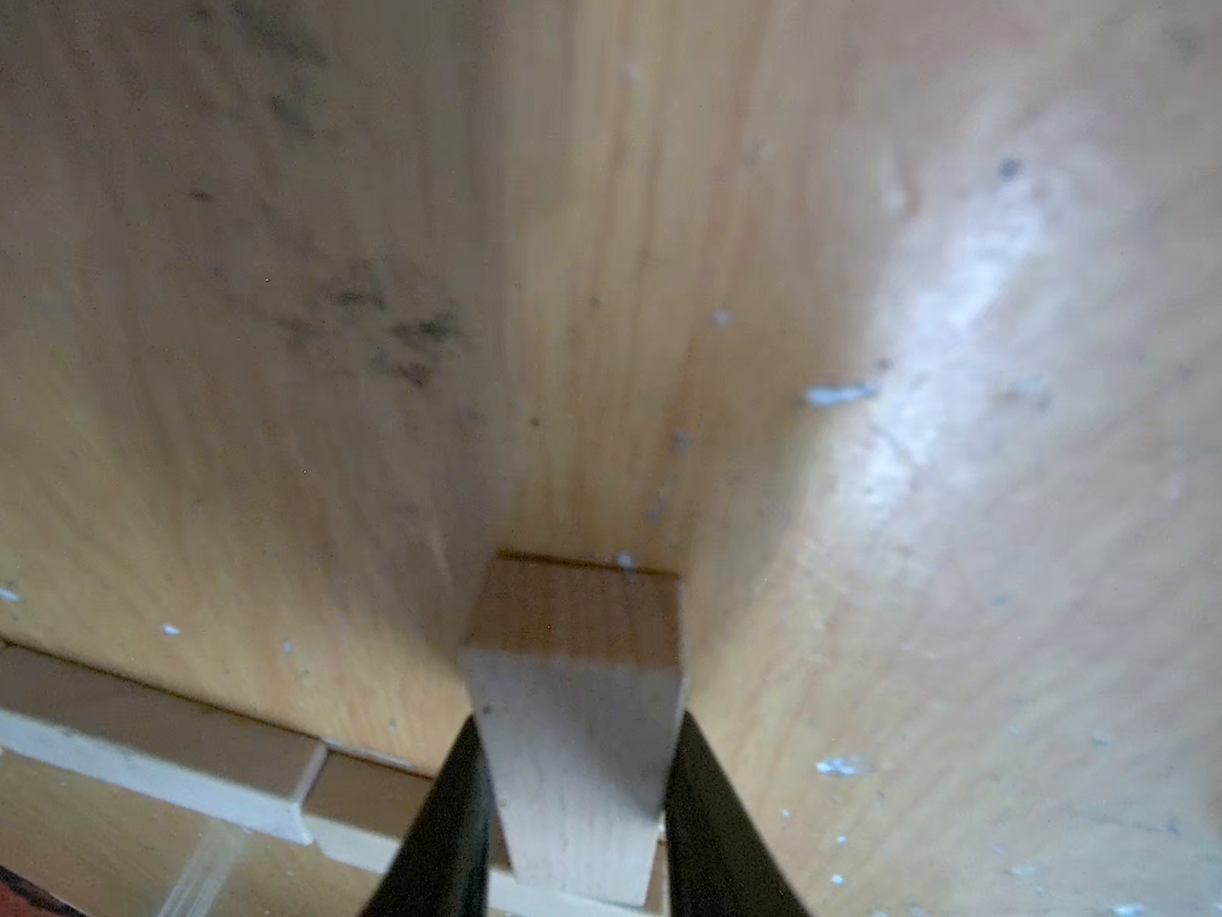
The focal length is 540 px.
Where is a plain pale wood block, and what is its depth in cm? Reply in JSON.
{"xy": [572, 647], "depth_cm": 6.5}
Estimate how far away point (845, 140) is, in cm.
4.2
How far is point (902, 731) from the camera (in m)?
0.084
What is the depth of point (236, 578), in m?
0.098
